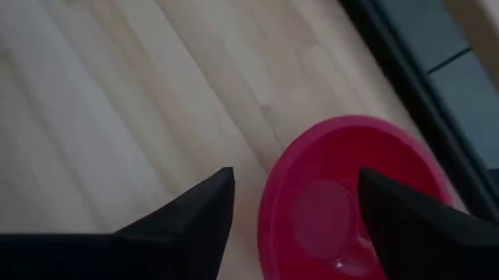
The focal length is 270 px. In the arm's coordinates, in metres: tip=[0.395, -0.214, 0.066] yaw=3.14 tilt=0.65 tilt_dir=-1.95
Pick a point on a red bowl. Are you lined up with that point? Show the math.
Red bowl: pixel (314, 243)
Where the gripper would land if lowered straight down: (274, 180)
Error right in the image ≈ 0.041 m
Error up in the image ≈ -0.037 m
Image right, in the arm's axes = (cos(yaw), sin(yaw)) = (cos(3.14), sin(3.14)) = (-1.000, 0.002)
Image up, in the arm's axes = (-sin(yaw), cos(yaw)) = (-0.002, -1.000)
Move = error right × image right + error up × image up = 0.041 × (-1.000, 0.002) + (-0.037) × (-0.002, -1.000) = (-0.041, 0.037) m
Target = tip + move = (0.395, -0.214) + (-0.041, 0.037) = (0.354, -0.177) m
Length of the move = √((-0.041)² + 0.037²) = 0.055 m
Lined up (within 0.02 m)? 0.055 ≥ 0.02, so no
